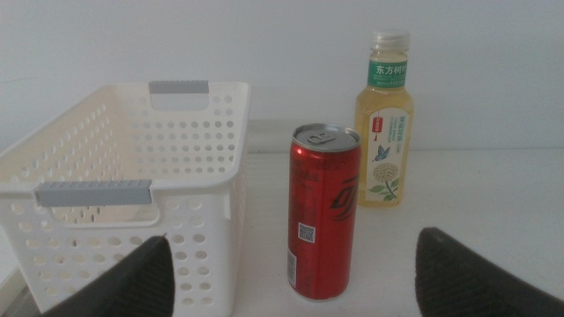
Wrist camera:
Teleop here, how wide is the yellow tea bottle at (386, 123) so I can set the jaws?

6.0 centimeters.

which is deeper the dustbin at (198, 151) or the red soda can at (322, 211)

The dustbin.

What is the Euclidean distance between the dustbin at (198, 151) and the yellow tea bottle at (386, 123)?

24.5 centimeters.

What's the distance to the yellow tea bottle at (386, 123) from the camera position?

43.1 centimeters.

